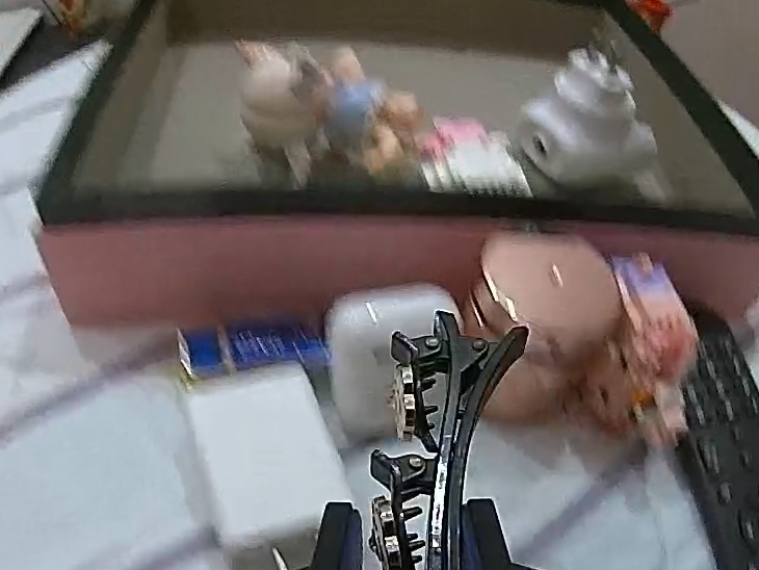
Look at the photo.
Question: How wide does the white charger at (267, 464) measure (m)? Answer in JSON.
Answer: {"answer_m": 0.039}

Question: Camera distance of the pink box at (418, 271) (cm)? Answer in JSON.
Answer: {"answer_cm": 21.9}

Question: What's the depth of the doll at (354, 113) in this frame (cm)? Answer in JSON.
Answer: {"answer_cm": 25.1}

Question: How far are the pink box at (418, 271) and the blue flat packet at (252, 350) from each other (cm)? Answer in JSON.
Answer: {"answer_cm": 6.2}

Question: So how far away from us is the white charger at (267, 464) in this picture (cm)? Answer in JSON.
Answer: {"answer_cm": 17.5}

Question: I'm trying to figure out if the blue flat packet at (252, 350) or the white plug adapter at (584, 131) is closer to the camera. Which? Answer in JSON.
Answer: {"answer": "blue flat packet"}

